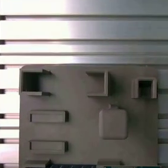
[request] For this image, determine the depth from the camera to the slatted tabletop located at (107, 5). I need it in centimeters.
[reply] It's roughly 39.1 cm from the lens.
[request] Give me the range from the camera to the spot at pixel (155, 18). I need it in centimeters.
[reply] Its depth is about 37.9 cm.
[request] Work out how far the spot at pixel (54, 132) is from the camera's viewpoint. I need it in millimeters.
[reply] Maybe 383 mm.
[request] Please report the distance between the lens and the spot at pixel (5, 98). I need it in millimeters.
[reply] About 405 mm from the camera.
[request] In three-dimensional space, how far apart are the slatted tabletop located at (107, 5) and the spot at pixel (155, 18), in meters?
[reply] Around 0.080 m, point to point.
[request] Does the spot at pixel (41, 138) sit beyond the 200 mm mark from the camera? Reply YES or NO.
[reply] YES
